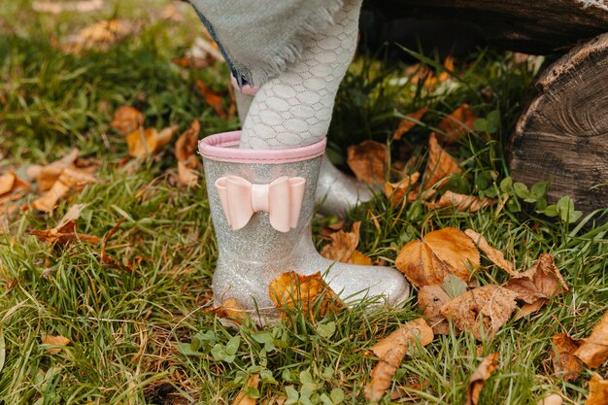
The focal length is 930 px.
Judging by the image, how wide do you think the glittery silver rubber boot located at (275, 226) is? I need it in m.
Best guess: 0.16 meters.
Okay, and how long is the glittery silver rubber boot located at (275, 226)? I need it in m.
My estimate is 0.23 meters.
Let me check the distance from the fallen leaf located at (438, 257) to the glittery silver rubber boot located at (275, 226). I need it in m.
Estimated: 0.17 meters.
